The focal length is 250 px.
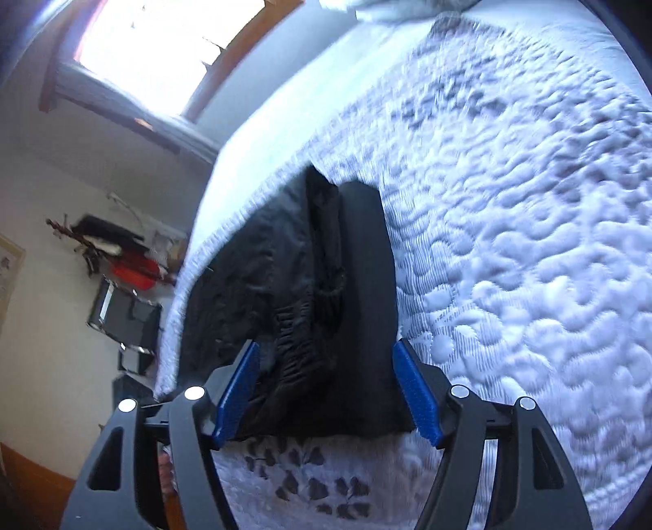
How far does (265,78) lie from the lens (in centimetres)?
134.0

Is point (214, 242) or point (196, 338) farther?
point (214, 242)

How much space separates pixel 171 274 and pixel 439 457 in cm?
250.2

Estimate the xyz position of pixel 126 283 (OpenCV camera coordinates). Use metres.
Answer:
(-1.781, 0.050, 1.724)

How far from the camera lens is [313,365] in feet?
0.433

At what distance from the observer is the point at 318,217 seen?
0.541ft

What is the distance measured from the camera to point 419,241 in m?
0.189

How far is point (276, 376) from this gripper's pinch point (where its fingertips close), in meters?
0.041

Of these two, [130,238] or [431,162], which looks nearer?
[431,162]

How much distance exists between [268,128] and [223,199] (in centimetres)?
33.0

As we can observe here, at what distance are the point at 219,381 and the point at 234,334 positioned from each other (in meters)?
0.125

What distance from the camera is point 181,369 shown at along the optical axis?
0.281 m

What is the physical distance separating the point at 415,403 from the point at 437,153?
0.229 m

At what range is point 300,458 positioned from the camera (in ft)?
0.642

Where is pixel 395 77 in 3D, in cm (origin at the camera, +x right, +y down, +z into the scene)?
(12.7, -36.4, 33.3)

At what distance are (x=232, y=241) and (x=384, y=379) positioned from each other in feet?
0.608

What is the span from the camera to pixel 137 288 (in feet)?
5.910

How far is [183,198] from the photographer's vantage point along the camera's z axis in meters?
2.156

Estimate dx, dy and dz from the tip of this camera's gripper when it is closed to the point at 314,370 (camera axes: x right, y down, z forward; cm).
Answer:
(-0.7, 1.5, 0.3)

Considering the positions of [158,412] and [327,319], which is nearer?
[158,412]

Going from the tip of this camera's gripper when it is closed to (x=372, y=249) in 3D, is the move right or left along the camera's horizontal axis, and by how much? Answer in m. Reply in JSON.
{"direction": "right", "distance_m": 0.029}

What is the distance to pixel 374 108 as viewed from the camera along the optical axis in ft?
1.126

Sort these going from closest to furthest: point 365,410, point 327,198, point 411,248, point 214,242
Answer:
1. point 365,410
2. point 327,198
3. point 411,248
4. point 214,242

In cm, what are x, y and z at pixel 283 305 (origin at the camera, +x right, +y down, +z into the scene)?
(-2.6, 1.7, 15.3)

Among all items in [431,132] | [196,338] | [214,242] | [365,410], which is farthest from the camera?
[214,242]

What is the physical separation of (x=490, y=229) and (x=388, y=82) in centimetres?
37.5

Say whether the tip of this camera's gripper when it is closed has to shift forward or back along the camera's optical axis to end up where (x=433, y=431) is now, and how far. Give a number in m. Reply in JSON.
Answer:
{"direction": "back", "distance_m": 0.066}
